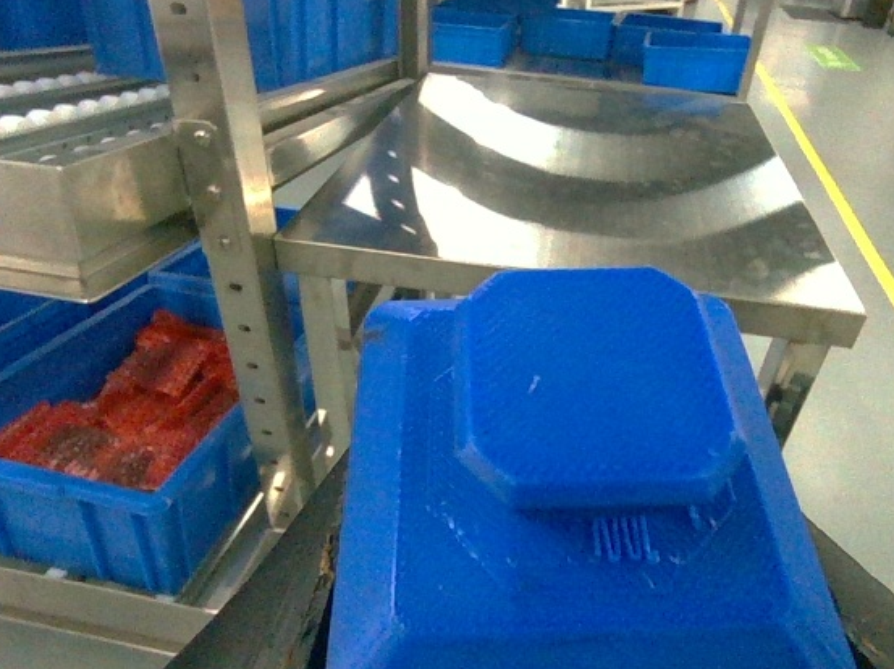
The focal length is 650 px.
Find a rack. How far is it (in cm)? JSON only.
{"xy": [201, 175], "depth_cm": 53.7}
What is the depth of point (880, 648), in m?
0.061
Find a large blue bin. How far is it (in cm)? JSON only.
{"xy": [574, 514], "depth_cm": 6.2}
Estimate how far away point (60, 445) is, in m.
0.844
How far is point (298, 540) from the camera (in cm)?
6.9
